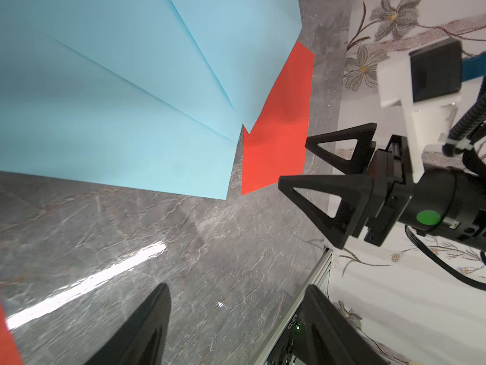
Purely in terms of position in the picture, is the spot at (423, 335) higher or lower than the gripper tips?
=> lower
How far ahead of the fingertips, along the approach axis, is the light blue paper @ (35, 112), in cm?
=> 4.4 cm
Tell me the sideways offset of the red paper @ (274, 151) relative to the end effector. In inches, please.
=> right by 2.3 in
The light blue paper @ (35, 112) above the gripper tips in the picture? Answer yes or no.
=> yes
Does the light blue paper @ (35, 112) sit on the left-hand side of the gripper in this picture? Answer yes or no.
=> yes
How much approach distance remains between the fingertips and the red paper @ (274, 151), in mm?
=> 220 mm
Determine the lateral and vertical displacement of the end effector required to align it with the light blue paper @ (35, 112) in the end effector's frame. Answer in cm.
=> left by 10.0 cm; up by 7.1 cm
